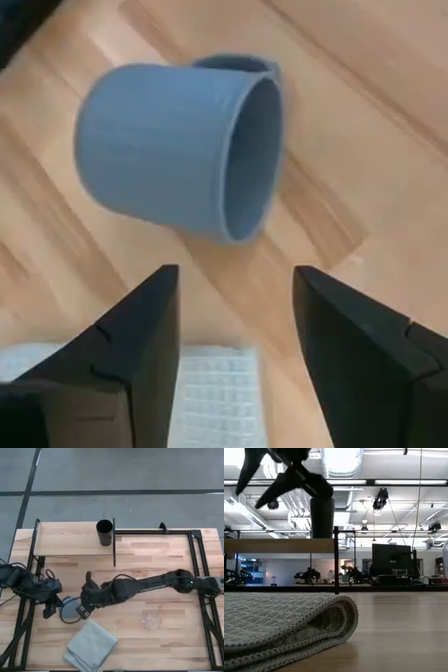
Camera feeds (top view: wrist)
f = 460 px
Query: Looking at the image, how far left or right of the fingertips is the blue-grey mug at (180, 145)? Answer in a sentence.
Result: The arm's lateral step to align the jaws with the blue-grey mug at (180, 145) is 2.1 cm to the left.
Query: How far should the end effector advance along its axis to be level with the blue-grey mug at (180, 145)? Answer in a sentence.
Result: The blue-grey mug at (180, 145) lies ahead of the gripper tips, along the gripper axis, by 9.9 cm.
